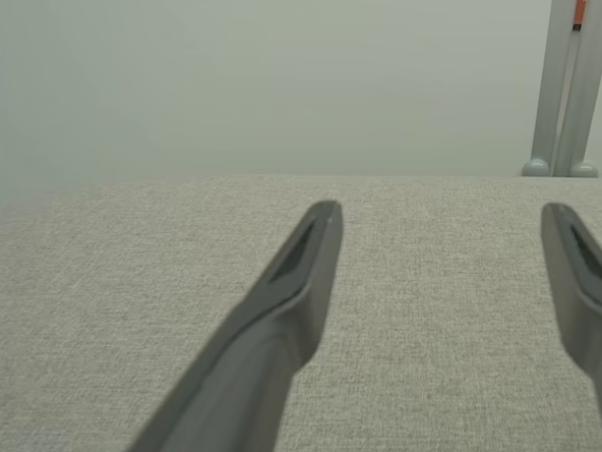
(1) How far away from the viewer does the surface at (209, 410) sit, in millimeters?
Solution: 68 mm.
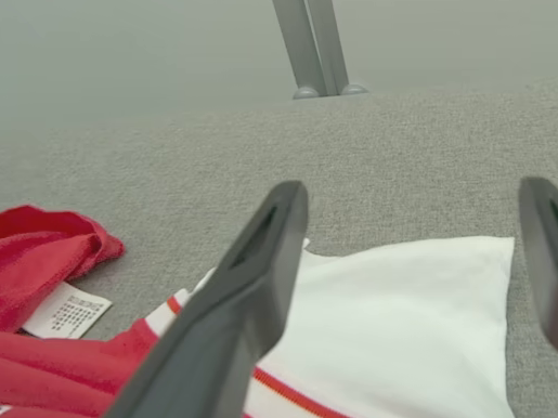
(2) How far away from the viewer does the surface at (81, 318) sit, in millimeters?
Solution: 271 mm.
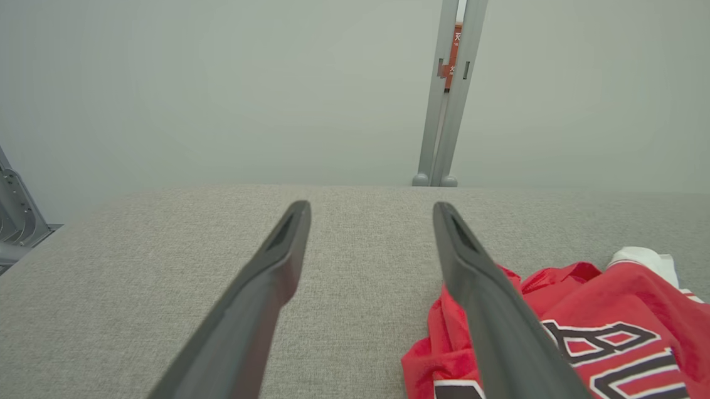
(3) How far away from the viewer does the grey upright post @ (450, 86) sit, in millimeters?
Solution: 627 mm.
